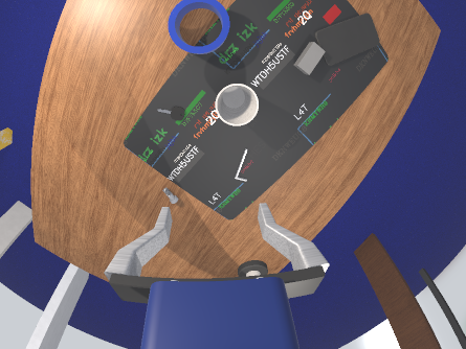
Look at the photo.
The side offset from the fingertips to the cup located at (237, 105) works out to 5.0 centimetres to the right.
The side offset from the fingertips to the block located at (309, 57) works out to 17.6 centimetres to the right.
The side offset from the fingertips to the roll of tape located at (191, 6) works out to 3.2 centimetres to the left.
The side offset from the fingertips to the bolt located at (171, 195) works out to 8.7 centimetres to the left.
